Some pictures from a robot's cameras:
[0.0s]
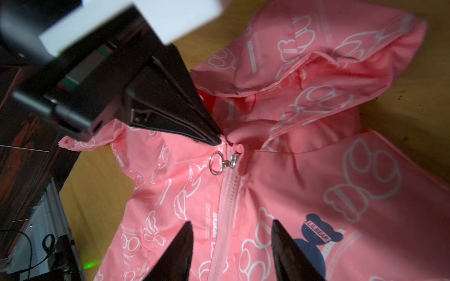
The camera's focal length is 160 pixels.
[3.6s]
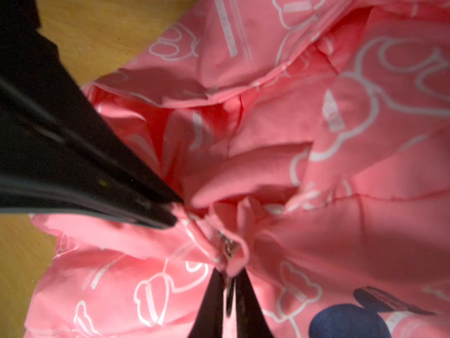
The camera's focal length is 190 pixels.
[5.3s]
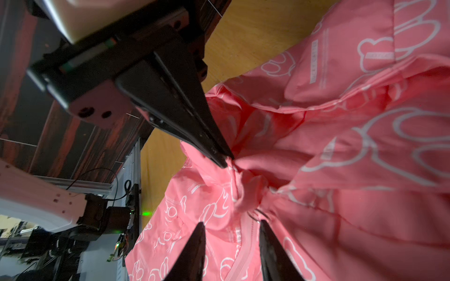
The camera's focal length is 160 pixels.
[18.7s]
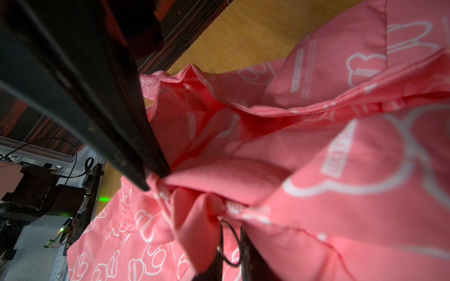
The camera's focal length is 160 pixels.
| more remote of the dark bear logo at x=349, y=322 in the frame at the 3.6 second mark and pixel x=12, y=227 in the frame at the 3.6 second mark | Pixel x=12, y=227 in the frame at the 3.6 second mark |
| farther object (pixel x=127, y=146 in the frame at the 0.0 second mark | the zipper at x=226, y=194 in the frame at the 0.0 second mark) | Pixel x=127, y=146 in the frame at the 0.0 second mark |
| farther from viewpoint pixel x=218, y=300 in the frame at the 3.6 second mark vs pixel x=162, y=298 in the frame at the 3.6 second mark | Pixel x=162, y=298 in the frame at the 3.6 second mark |
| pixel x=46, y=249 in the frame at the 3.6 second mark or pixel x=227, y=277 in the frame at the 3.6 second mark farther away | Pixel x=46, y=249 in the frame at the 3.6 second mark |
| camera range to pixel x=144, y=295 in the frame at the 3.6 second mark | 13.2 centimeters |
